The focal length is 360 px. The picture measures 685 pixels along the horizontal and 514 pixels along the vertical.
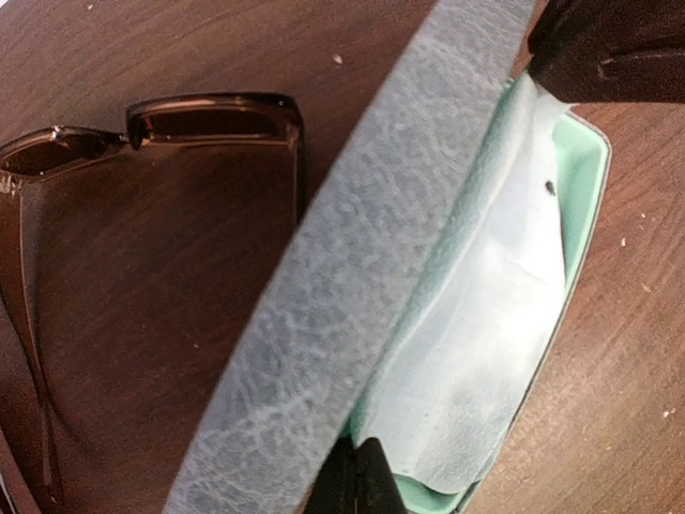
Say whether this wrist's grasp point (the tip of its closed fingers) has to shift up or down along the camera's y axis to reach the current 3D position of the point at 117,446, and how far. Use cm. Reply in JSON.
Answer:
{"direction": "down", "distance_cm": 2.3}

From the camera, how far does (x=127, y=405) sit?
12.0 centimetres

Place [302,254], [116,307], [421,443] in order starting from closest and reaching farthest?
[302,254], [421,443], [116,307]

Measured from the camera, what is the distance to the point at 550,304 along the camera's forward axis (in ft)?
0.369

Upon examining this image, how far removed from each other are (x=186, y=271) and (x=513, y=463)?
149 millimetres

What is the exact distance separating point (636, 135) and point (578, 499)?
18.0 centimetres

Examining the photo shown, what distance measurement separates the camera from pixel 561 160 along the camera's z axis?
0.122 metres

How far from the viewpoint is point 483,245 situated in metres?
0.110

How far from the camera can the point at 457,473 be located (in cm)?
10.4

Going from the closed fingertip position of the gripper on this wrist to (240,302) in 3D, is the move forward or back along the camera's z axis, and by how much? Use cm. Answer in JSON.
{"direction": "forward", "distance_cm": 3.3}

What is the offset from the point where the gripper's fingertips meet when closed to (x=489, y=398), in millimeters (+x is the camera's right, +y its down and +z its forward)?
(44, -10, 14)

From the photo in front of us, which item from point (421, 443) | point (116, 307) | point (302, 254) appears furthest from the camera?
point (116, 307)

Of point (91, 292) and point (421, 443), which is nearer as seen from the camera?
point (421, 443)

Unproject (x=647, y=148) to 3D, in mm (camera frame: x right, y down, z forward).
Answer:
(154, -62, 138)

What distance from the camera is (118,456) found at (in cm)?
11.7

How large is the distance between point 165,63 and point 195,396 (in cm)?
15.2

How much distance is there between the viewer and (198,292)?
0.127 meters

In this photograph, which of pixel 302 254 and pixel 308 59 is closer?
pixel 302 254

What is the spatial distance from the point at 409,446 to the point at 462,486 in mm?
27

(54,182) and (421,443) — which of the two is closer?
(421,443)

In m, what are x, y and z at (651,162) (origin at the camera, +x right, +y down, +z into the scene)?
(0.155, -0.055, 0.137)

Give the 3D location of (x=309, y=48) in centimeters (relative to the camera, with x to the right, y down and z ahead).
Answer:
(-1.9, -9.8, 14.1)

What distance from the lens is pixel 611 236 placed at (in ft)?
0.432

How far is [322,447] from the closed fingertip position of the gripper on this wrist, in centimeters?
6.0

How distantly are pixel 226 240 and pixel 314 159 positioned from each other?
45mm

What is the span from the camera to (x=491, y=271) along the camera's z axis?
110mm

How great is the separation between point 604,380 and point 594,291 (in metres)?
0.039
